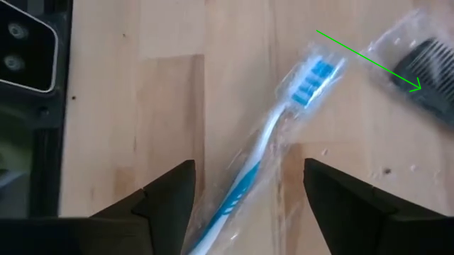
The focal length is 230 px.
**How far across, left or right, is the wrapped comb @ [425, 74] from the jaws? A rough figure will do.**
My estimate is 4 inches to the right.

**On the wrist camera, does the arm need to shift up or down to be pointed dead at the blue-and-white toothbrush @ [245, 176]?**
Direction: down.

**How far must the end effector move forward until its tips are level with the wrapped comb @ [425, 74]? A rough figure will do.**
Still 1 inch.

